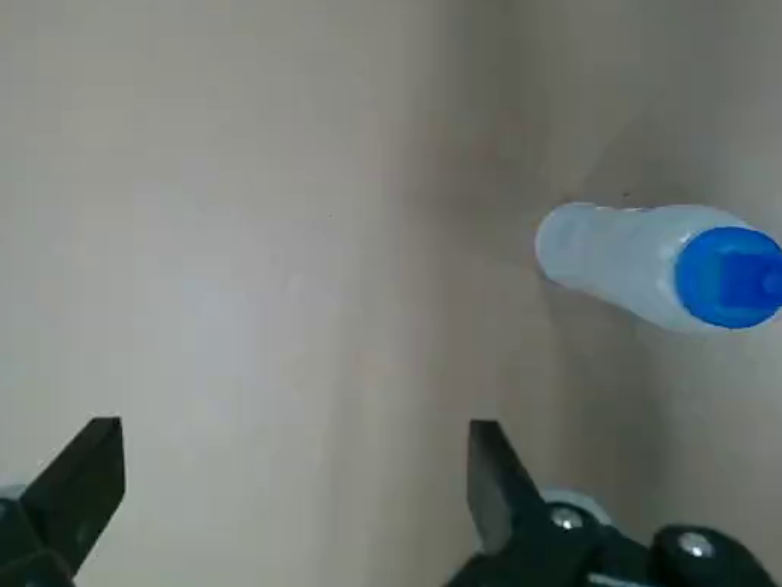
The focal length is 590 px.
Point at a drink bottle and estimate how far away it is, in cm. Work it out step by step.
Pixel: (651, 267)
Edge pixels: (670, 329), (674, 205)
Size in the image = √((674 − 670)² + (329 − 205)²) = 124 px
Physical size ≈ 8.6 cm
Depth = focal length × physical size ÷ size in the image = 590 × 8.6 ÷ 124 = 40.9 cm
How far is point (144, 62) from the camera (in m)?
0.587
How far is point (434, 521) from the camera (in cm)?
61.2
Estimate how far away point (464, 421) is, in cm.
60.6
